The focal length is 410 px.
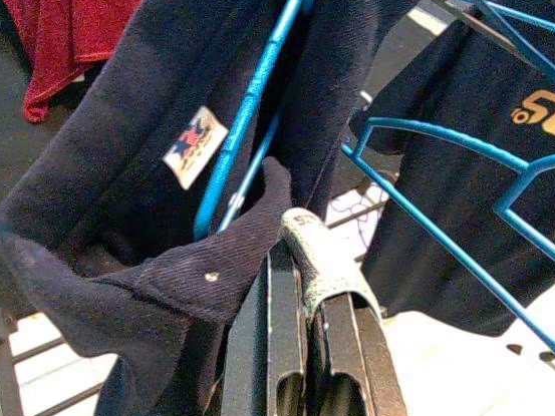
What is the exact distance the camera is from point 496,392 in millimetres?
931

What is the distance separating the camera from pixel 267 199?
133 millimetres

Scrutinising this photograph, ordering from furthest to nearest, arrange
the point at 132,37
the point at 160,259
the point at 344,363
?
the point at 132,37 > the point at 160,259 > the point at 344,363

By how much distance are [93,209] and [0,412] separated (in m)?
0.777

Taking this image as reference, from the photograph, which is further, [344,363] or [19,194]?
[19,194]

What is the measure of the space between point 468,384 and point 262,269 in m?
1.029

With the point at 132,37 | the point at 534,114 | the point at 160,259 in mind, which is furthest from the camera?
the point at 534,114

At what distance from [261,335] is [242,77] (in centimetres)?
10.1

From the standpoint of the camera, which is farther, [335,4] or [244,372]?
[335,4]

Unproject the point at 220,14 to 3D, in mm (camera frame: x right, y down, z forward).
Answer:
(-19, -65, 132)

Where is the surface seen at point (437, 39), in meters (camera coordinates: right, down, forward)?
(0.202, -0.213, 0.503)

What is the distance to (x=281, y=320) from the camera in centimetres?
7.2

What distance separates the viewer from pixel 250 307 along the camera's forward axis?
0.257 feet

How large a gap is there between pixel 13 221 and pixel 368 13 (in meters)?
0.145

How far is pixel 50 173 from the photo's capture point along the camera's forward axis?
14.0cm

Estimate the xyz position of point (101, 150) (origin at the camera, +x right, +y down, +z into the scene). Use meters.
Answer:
(-0.062, -0.020, 0.141)

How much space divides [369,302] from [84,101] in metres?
0.117

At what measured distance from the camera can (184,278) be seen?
87mm

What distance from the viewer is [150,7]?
0.423 feet

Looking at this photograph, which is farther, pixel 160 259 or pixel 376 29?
pixel 376 29

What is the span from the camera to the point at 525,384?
0.956m

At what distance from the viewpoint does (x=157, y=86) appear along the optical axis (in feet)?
0.453
